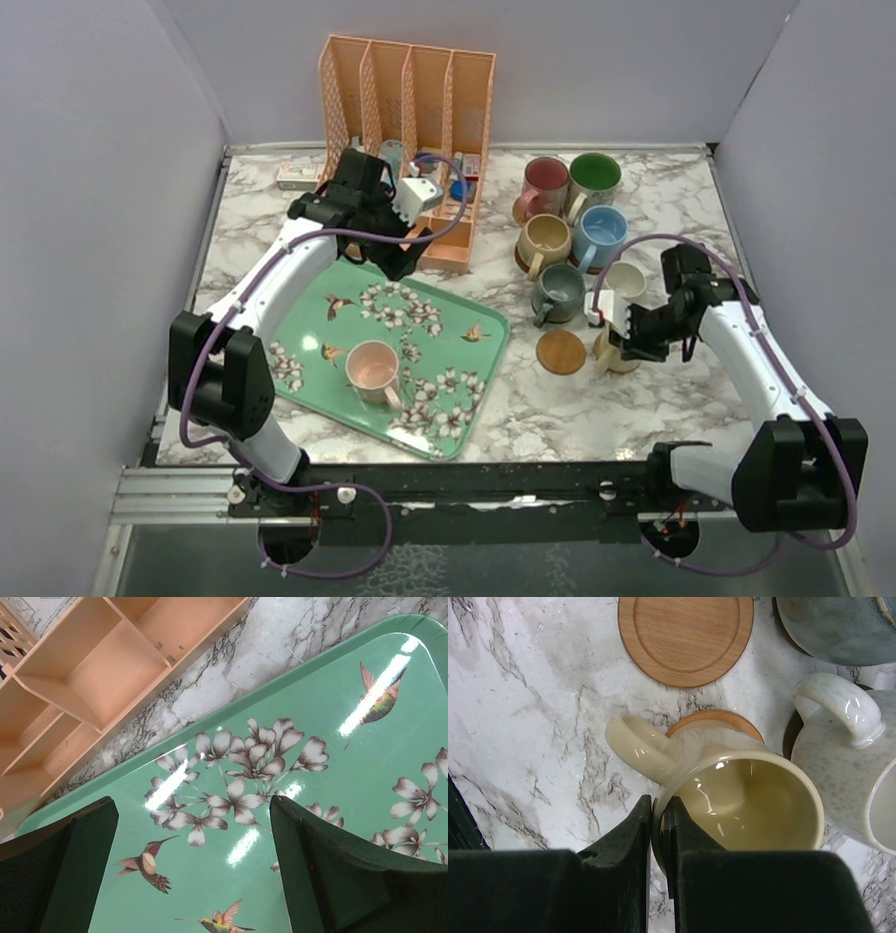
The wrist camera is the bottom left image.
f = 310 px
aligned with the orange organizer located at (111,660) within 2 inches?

No

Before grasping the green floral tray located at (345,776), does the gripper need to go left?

No

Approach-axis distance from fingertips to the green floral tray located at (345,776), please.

Approximately 3.5 inches

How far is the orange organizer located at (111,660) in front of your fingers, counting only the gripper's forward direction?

Approximately 6.0 inches

